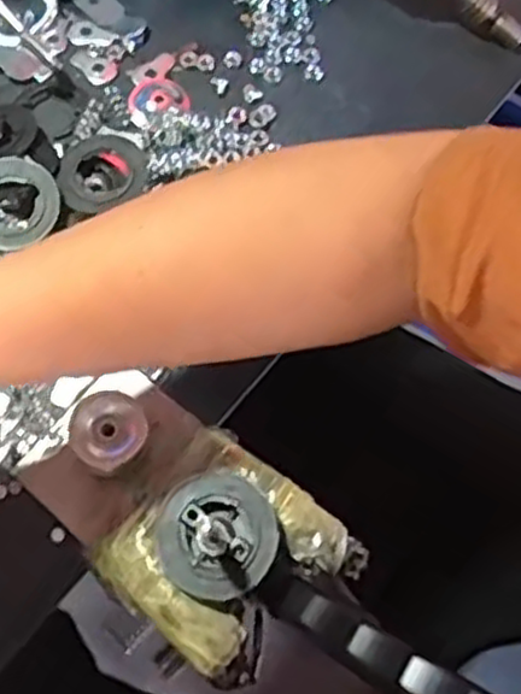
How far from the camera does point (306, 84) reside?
1.551 feet

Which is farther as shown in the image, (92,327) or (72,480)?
(72,480)

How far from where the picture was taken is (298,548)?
353 millimetres

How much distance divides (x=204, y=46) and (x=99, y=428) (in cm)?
24.3

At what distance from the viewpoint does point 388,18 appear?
0.495 meters

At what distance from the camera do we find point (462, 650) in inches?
19.03

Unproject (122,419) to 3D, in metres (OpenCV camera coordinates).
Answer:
(-0.063, 0.032, 0.374)

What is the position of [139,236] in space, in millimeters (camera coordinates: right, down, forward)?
(-42, -39, 283)

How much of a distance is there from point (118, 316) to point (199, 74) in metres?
0.236

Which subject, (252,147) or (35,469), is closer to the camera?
(35,469)

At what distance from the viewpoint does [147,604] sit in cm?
33.9

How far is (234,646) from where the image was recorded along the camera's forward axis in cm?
33.7

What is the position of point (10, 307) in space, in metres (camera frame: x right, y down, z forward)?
(-0.083, -0.013, 0.266)

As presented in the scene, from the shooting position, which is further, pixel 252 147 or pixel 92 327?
pixel 252 147

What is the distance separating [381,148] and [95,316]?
126 millimetres

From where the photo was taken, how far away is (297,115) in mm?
465

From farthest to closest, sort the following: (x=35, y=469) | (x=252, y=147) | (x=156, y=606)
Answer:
(x=252, y=147), (x=35, y=469), (x=156, y=606)

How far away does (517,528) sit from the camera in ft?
1.482

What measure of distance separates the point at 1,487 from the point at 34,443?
0.078 feet

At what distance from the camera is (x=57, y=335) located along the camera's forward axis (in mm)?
278

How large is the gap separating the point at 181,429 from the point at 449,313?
14.1 cm

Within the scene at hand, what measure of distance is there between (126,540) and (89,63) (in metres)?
0.276

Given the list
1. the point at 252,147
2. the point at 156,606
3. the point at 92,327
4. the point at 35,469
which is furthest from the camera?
the point at 252,147
